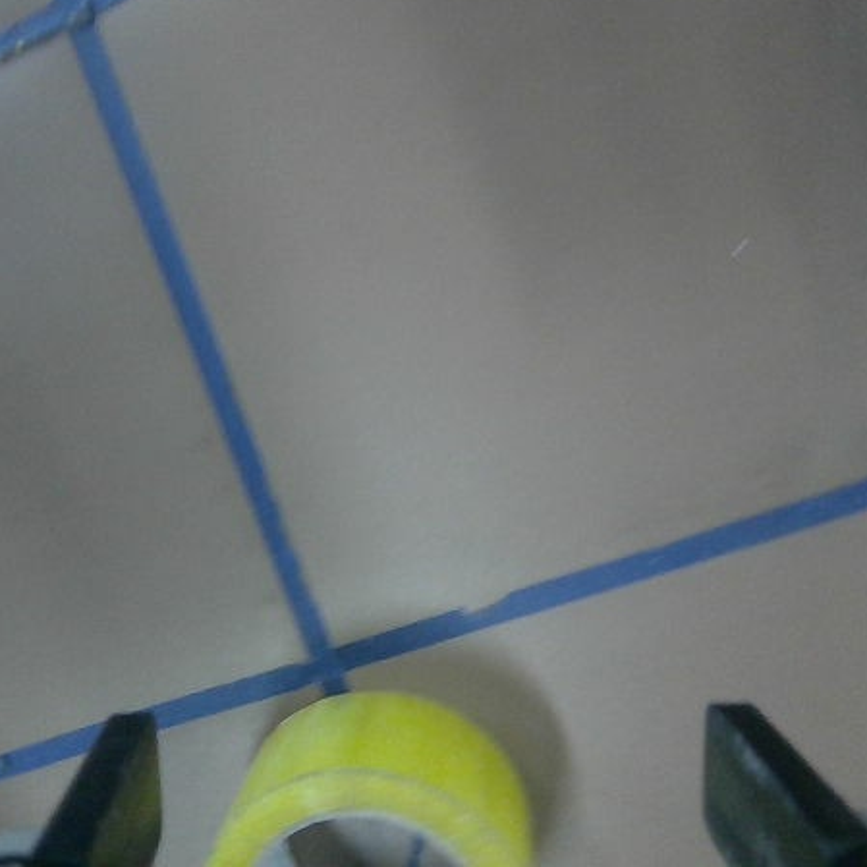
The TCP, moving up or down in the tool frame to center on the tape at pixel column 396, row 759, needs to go 0.071 metres down.
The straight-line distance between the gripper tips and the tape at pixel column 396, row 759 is 0.141 metres.
